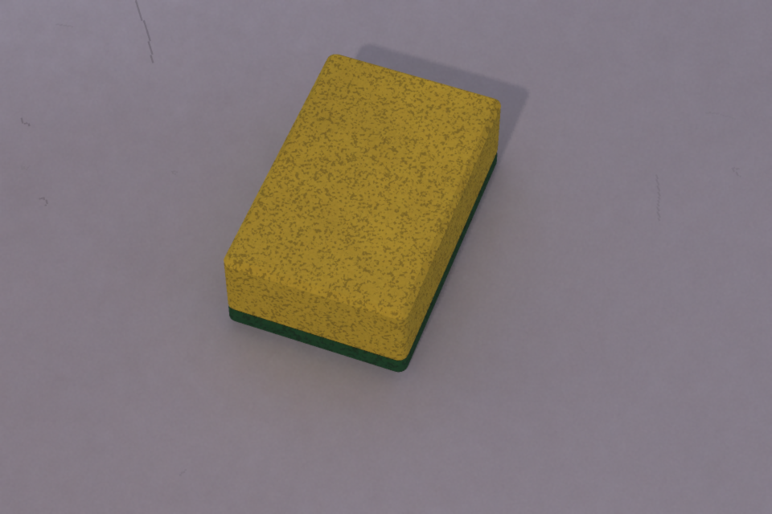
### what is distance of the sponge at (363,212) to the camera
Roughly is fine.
Estimated at 674 mm.

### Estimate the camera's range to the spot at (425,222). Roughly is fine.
Roughly 672 mm from the viewpoint.

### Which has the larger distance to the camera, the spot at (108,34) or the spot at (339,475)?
Probably the spot at (108,34).

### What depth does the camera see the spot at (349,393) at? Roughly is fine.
673 mm.

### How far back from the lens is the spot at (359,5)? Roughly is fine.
I'd estimate 772 mm.

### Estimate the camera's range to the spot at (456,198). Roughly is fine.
Roughly 679 mm.

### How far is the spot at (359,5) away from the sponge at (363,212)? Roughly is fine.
roughly 126 mm

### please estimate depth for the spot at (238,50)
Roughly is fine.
759 mm, roughly.

